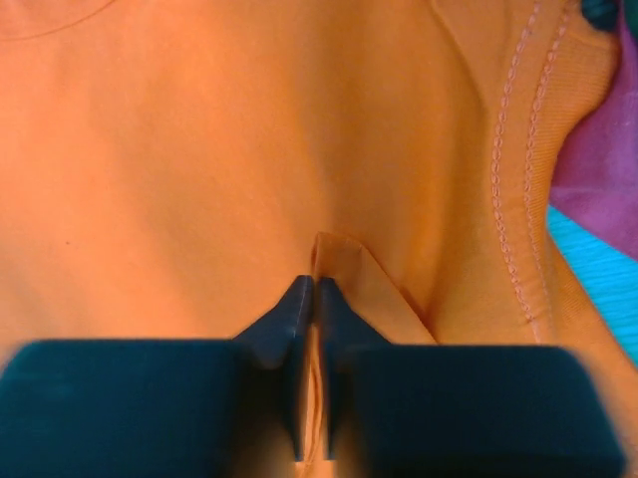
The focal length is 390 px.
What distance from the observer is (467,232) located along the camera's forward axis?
0.135 metres

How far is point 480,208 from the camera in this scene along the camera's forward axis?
5.12 inches

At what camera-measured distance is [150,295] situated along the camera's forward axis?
7.93 inches

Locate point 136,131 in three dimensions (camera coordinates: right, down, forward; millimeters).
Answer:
(-80, -46, 169)

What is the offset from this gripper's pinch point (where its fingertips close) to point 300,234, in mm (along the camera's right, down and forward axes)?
(-5, -20, 10)

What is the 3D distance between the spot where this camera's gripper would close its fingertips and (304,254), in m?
0.018

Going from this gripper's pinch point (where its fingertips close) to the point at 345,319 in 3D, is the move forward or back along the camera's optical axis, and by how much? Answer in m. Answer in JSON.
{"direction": "back", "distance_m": 0.050}

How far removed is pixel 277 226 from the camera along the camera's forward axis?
16.2 centimetres

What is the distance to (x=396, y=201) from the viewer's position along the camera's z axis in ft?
0.467

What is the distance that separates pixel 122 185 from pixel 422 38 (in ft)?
0.471

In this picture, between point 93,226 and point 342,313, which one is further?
point 93,226

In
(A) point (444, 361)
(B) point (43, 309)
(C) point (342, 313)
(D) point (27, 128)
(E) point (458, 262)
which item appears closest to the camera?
(A) point (444, 361)

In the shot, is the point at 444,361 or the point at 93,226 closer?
the point at 444,361

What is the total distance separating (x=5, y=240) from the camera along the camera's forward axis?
0.727 ft

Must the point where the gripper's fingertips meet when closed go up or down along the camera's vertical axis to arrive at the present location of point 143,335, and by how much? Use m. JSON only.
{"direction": "down", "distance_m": 0.035}

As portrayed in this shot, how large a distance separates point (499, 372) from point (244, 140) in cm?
13.7

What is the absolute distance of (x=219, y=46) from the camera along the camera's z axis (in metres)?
0.143

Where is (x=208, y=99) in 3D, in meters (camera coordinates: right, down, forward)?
(-0.044, -0.054, 0.152)

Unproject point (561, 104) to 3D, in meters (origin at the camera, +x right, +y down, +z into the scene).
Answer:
(0.071, -0.040, 0.114)

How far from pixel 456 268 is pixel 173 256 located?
12.8cm

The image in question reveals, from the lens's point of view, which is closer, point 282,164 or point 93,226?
point 282,164

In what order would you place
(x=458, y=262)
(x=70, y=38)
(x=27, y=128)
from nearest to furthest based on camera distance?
1. (x=458, y=262)
2. (x=70, y=38)
3. (x=27, y=128)

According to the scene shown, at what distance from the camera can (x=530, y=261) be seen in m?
0.133

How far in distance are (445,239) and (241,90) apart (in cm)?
9.3

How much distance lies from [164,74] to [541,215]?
0.488 ft

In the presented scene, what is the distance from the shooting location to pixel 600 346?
0.139m

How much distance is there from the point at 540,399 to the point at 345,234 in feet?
0.400
